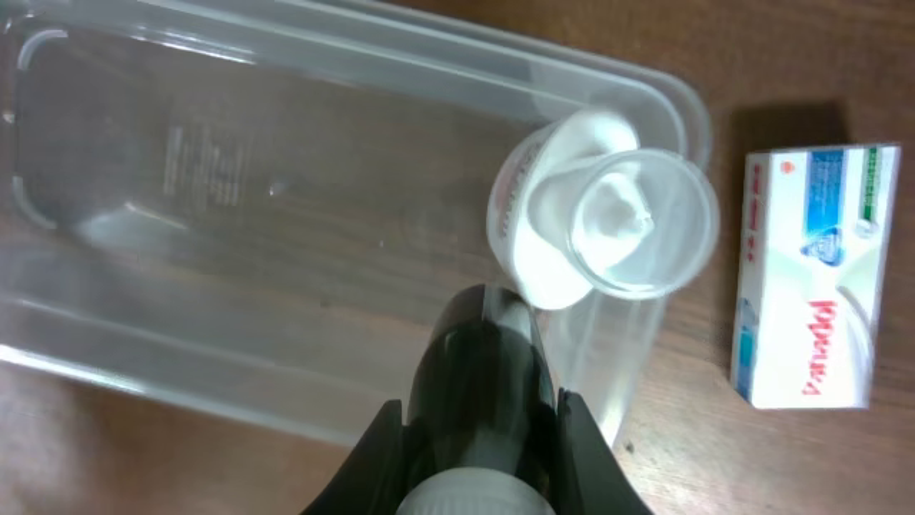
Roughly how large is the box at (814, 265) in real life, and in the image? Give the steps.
Real size ≈ 12.0 cm
Opposite edges: (805, 406), (823, 148)
Apparent size = √((823 - 805)² + (406 - 148)²) = 259 px
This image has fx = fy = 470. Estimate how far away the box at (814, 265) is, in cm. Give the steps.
Depth = focal length × real size / apparent size = 470 × 12.0 / 259 = 21.8 cm
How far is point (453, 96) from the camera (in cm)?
22.7
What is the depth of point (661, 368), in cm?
24.5
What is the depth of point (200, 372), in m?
0.261
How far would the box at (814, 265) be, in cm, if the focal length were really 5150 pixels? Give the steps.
Depth = focal length × real size / apparent size = 5150 × 12.0 / 259 = 238.6 cm
